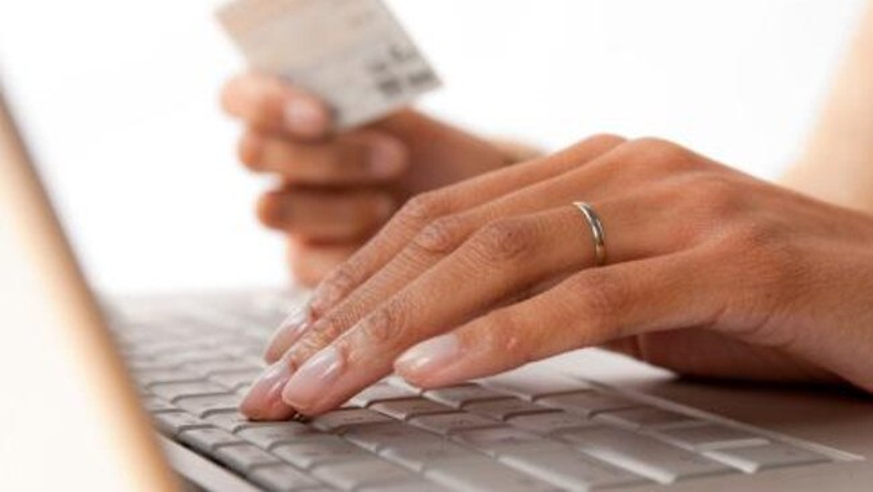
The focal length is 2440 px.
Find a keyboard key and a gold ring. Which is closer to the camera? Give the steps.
Keyboard key: at (642, 455), depth ≈ 61.3 cm
Gold ring: at (594, 231), depth ≈ 71.3 cm
Depths: 61.3 < 71.3
Answer: keyboard key
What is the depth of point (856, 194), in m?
1.00
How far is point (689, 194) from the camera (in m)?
0.73
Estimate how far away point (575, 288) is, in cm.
67.8
